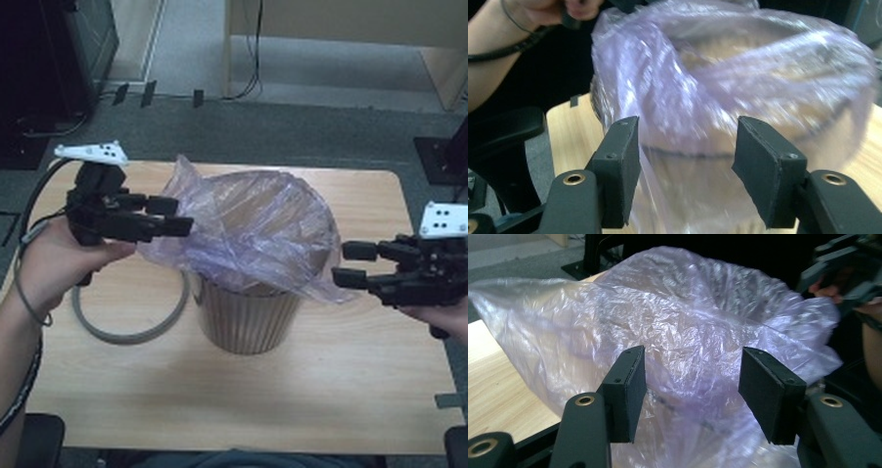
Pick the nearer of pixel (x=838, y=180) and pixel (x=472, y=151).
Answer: pixel (x=838, y=180)
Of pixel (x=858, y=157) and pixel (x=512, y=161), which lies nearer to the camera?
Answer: pixel (x=858, y=157)
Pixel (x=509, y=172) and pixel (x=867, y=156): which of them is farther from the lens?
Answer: pixel (x=509, y=172)
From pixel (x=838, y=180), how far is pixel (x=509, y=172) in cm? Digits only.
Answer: 56.3
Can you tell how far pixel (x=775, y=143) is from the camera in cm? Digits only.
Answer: 8.1
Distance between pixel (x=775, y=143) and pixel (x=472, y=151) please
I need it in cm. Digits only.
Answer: 49.0
